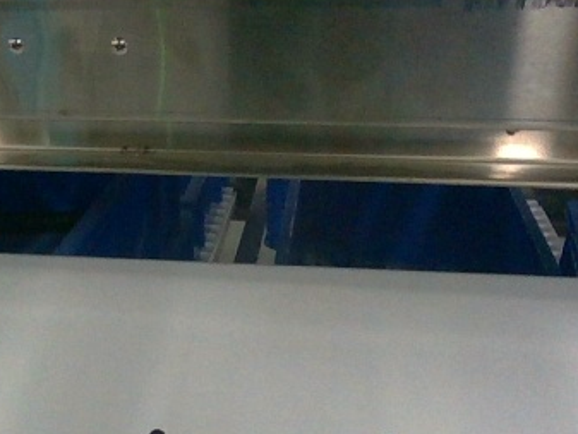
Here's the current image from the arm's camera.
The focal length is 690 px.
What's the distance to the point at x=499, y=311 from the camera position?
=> 44.0 cm
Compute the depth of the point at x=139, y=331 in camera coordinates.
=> 41.4 cm
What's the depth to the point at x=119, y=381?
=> 38.0 cm
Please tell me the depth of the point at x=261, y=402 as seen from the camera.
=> 37.1 cm
